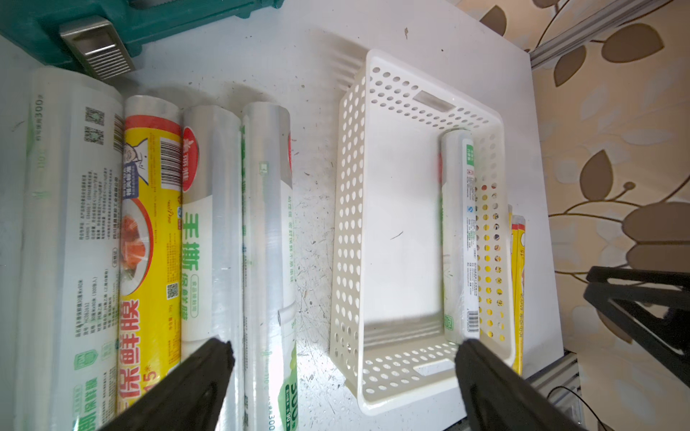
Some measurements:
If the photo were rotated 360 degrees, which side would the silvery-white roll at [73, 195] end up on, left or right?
Left.

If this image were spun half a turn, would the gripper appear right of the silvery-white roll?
No.

